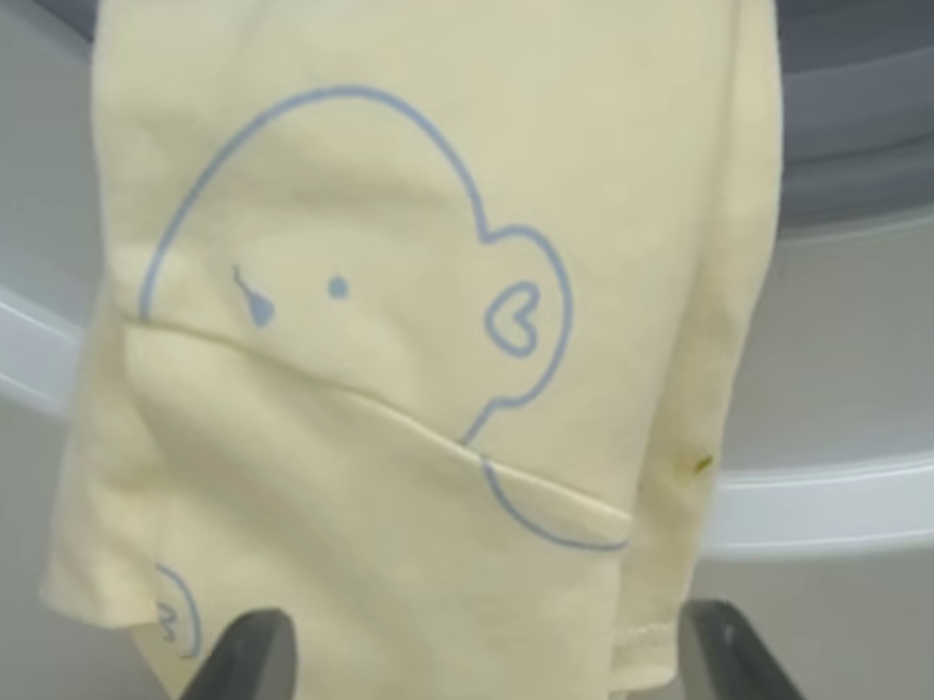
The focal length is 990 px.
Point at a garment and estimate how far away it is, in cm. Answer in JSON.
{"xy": [437, 73], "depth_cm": 13.3}
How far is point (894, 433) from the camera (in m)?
0.170
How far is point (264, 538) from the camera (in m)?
0.159
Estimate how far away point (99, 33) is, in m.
0.135
